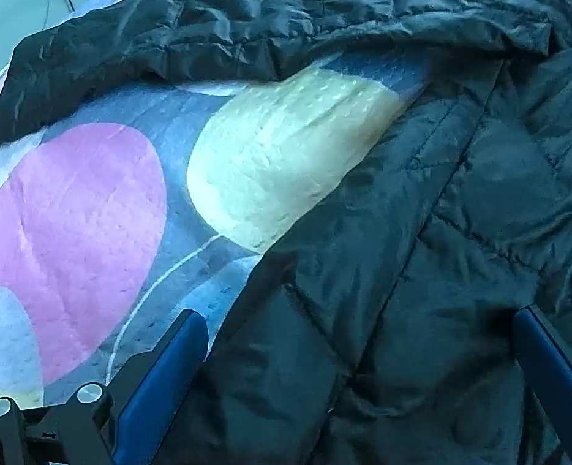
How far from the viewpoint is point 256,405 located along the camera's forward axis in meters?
0.086

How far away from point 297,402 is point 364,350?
2.2 cm

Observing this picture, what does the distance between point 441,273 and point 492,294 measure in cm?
1.6

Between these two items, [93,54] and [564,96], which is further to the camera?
[93,54]

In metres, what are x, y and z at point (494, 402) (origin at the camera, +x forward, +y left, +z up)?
(0.080, -0.053, -0.047)

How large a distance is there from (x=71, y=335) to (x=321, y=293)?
0.105m

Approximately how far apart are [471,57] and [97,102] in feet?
0.673

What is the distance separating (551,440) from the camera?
0.227ft

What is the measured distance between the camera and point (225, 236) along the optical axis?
14.0 cm

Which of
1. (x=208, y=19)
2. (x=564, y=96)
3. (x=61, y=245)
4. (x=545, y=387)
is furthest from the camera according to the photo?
(x=208, y=19)

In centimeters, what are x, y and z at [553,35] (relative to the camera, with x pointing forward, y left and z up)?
(12.8, -12.6, 9.6)

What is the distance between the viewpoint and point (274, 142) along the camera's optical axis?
0.512 ft

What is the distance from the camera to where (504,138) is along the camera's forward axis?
11.7 cm

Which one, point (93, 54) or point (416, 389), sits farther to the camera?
point (93, 54)

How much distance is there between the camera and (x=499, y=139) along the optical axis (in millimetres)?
117

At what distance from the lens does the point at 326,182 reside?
0.144m

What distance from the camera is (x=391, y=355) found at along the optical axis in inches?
3.57

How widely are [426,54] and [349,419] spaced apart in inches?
6.47

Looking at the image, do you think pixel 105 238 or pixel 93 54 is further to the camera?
pixel 93 54

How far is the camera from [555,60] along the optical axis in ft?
0.419

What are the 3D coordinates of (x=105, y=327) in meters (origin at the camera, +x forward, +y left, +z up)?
(0.129, 0.071, -0.037)

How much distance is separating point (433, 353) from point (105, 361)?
0.113m

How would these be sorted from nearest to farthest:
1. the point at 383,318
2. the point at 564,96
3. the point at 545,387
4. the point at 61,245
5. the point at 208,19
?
the point at 545,387, the point at 383,318, the point at 564,96, the point at 61,245, the point at 208,19
